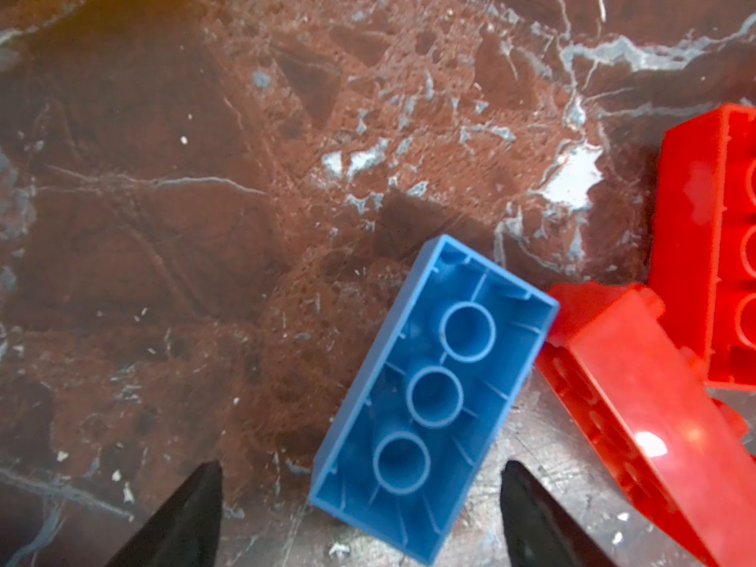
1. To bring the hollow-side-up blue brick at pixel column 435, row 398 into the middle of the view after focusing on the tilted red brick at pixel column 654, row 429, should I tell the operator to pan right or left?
left
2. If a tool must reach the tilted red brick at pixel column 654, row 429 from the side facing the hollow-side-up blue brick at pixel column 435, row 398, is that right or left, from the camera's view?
left
